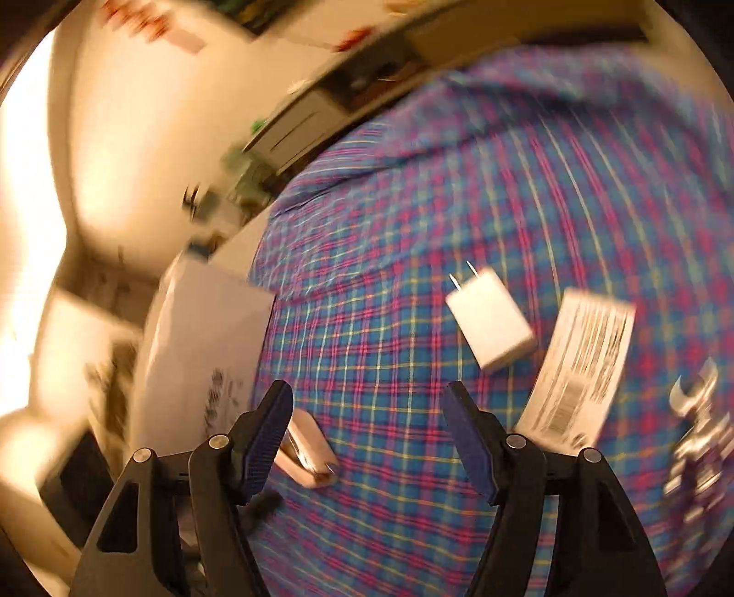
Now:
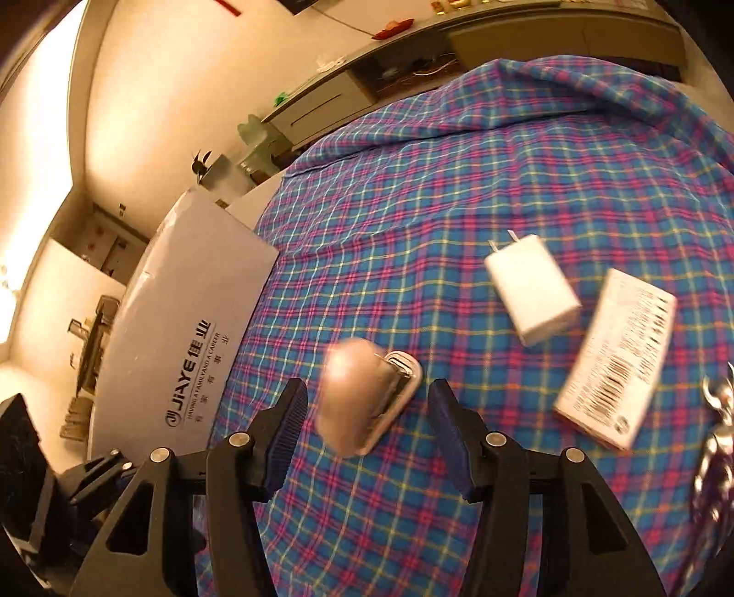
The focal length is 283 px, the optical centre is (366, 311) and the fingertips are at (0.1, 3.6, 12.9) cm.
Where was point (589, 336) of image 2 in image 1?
[545, 360]
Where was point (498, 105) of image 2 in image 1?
[453, 122]
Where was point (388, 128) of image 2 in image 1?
[355, 160]
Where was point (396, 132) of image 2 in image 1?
[362, 164]
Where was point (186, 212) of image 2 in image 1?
[182, 279]
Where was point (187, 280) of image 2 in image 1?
[196, 337]
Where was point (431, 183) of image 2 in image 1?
[399, 216]
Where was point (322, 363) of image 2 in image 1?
[324, 399]
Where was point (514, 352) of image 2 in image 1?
[482, 379]
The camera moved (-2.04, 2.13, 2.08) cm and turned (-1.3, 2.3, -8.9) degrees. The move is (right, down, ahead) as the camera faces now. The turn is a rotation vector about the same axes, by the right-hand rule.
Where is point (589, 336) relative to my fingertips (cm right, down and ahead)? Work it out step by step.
Match in image 1: (545, 360)
Lens distortion: too large to triangulate
Depth by eye ≈ 8.8 cm
Right of the camera ≈ 9.0 cm
Down from the camera ≈ 1.0 cm
From the fingertips = (right, down, depth) − fingertips = (9.0, 1.0, 8.8) − (0.1, 3.6, 12.9) = (8.9, -2.6, -4.1) cm
Between the fingers? no
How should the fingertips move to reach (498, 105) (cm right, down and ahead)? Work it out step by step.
Match in image 1: (453, 122)
Lens distortion: too large to triangulate
Depth by eye ≈ 17.0 cm
Right of the camera ≈ 11.0 cm
Down from the camera ≈ -17.2 cm
From the fingertips = (right, down, depth) − fingertips = (11.0, -17.2, 17.0) − (0.1, 3.6, 12.9) = (10.9, -20.8, 4.1) cm
Between the fingers? no
